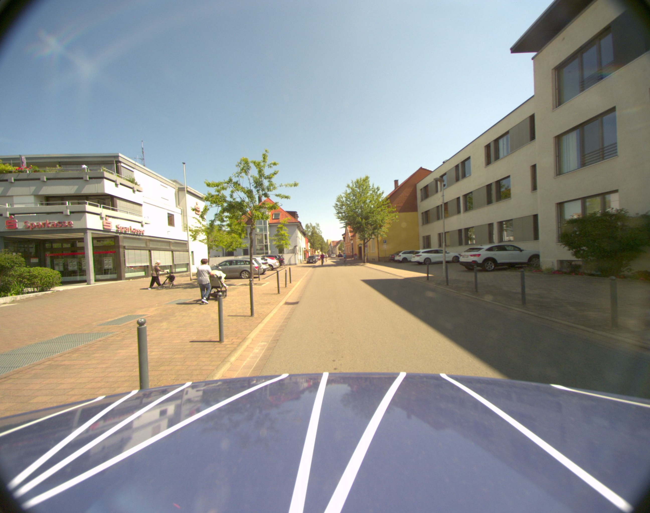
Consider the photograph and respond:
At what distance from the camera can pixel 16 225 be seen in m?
13.5

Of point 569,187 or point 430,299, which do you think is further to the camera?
point 569,187

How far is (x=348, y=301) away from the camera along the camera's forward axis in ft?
26.5

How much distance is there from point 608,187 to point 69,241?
30.1 m

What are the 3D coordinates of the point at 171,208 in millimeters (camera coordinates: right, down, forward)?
(-15715, -5156, 23251)

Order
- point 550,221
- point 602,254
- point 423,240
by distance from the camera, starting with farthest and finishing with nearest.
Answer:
point 423,240
point 550,221
point 602,254

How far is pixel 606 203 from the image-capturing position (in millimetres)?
9580

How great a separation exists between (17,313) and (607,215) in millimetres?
21202

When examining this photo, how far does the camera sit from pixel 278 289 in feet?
37.7

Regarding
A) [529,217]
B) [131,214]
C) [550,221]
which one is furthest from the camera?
[131,214]

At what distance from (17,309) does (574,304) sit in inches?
733

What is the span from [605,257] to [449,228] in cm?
1772

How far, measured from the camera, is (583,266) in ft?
29.0

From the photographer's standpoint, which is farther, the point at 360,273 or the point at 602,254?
the point at 360,273

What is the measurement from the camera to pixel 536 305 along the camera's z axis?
241 inches

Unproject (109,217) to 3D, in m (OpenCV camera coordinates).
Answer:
(-14.58, -2.81, 15.34)

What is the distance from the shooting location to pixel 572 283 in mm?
8727

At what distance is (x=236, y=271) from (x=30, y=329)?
1034 centimetres

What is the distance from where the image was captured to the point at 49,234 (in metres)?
13.8

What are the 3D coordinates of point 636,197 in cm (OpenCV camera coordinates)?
(1134, -224, 834)

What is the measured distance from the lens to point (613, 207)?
9.42m

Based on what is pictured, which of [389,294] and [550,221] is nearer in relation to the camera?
[389,294]

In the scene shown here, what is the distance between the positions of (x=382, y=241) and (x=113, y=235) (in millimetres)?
28548
